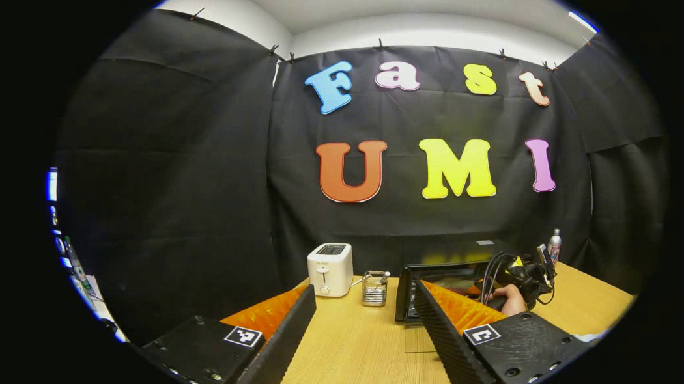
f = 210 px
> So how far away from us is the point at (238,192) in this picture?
About 77.1 cm from the camera.
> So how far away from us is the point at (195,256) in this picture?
About 58.3 cm from the camera.
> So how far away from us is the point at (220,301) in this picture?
About 61.7 cm from the camera.
